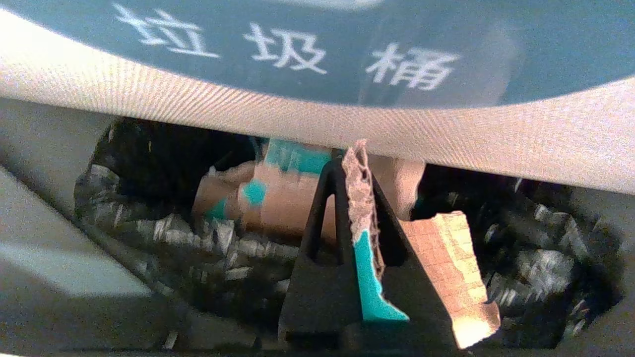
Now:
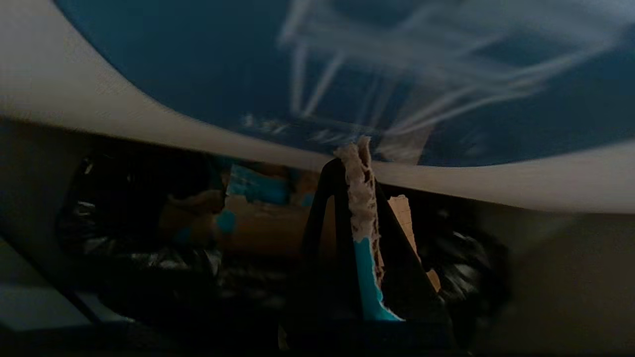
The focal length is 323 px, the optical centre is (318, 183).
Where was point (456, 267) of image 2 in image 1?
[539, 252]
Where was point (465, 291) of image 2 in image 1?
[546, 283]
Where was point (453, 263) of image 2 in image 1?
[535, 247]
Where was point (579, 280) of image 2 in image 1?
out of view
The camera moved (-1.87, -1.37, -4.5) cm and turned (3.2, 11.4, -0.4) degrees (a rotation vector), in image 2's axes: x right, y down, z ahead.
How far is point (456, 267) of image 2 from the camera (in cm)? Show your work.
In image 1: (539, 252)
Lens distortion: small
Corrected for the turn = (539, 252) rotated by (-3.2, -11.4, 0.4) degrees = (457, 264)
Disparity in y = 264 - 267 = -3 px, too small to triangulate
Depth by eye: about 26.4 cm
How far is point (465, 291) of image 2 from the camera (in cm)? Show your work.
In image 1: (546, 283)
Lens distortion: small
Corrected for the turn = (546, 283) rotated by (-3.2, -11.4, 0.4) degrees = (463, 292)
Disparity in x = 463 - 465 = -2 px, too small to triangulate
Depth by eye: about 26.4 cm
